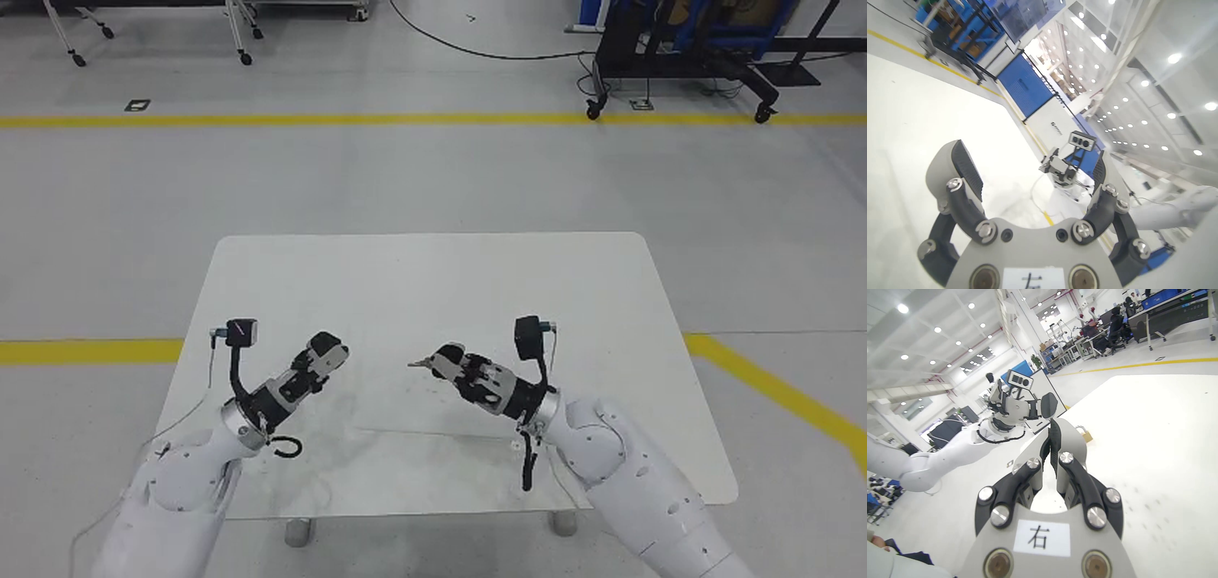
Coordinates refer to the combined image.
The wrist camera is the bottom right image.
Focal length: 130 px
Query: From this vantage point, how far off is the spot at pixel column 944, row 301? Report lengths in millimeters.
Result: About 2881 mm
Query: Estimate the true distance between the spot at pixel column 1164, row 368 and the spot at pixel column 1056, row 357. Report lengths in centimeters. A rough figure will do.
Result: About 469 cm
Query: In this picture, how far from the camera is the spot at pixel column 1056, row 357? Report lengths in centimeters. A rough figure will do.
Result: About 572 cm
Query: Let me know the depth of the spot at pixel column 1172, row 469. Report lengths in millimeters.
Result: About 208 mm
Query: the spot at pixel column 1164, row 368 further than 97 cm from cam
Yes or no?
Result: Yes
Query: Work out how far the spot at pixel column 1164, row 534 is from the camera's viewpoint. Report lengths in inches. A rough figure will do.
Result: About 6 in
